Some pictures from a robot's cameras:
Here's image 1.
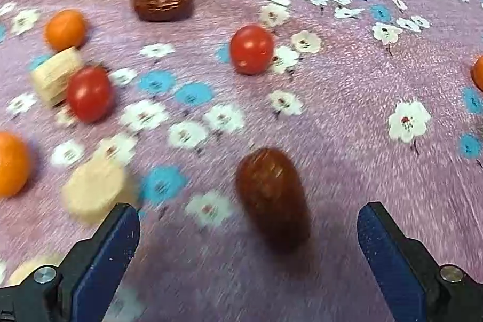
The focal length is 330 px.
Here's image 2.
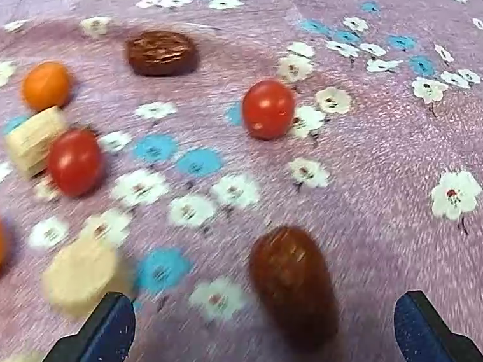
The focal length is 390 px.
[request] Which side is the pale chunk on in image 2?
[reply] left
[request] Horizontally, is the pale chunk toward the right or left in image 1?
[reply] left
